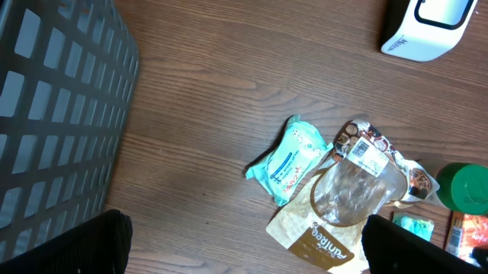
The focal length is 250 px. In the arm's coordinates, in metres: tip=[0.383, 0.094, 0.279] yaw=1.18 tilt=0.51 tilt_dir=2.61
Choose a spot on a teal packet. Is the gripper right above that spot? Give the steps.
Teal packet: at (278, 171)
Spot straight below the gripper: (229, 168)
Offset right in the picture ≈ 0.069 m
Offset up in the picture ≈ -0.002 m
Picture right, in the arm's axes = (cos(yaw), sin(yaw)) = (cos(1.18), sin(1.18)) = (0.381, 0.925)
Picture up, in the arm's axes = (-sin(yaw), cos(yaw)) = (-0.925, 0.381)
Move = offset right · picture right + offset up · picture up = 0.069 · (0.381, 0.925) + (-0.002) · (-0.925, 0.381) = (0.028, 0.063) m
Goal = tip + move = (0.383, 0.094) + (0.028, 0.063) = (0.411, 0.157) m
Length of the move = √(0.028² + 0.063²) = 0.069 m
Lined up (within 0.02 m)? 0.069 ≥ 0.02, so no
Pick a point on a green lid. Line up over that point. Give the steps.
Green lid: at (461, 177)
Spot straight below the gripper: (229, 168)
Offset right in the picture ≈ 0.295 m
Offset up in the picture ≈ -0.004 m
Picture right, in the arm's axes = (cos(yaw), sin(yaw)) = (cos(1.18), sin(1.18)) = (0.381, 0.925)
Picture up, in the arm's axes = (-sin(yaw), cos(yaw)) = (-0.925, 0.381)
Move = offset right · picture right + offset up · picture up = 0.295 · (0.381, 0.925) + (-0.004) · (-0.925, 0.381) = (0.116, 0.271) m
Goal = tip + move = (0.383, 0.094) + (0.116, 0.271) = (0.499, 0.365) m
Length of the move = √(0.116² + 0.271²) = 0.295 m
Already lined up (within 0.02 m)? 0.295 ≥ 0.02, so no
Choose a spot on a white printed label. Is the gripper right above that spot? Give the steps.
White printed label: at (364, 155)
Spot straight below the gripper: (229, 168)
Offset right in the picture ≈ 0.192 m
Offset up in the picture ≈ 0.022 m
Picture right, in the arm's axes = (cos(yaw), sin(yaw)) = (cos(1.18), sin(1.18)) = (0.381, 0.925)
Picture up, in the arm's axes = (-sin(yaw), cos(yaw)) = (-0.925, 0.381)
Move = offset right · picture right + offset up · picture up = 0.192 · (0.381, 0.925) + 0.022 · (-0.925, 0.381) = (0.053, 0.186) m
Goal = tip + move = (0.383, 0.094) + (0.053, 0.186) = (0.436, 0.280) m
Length of the move = √(0.053² + 0.186²) = 0.193 m
Lined up (within 0.02 m)? 0.193 ≥ 0.02, so no
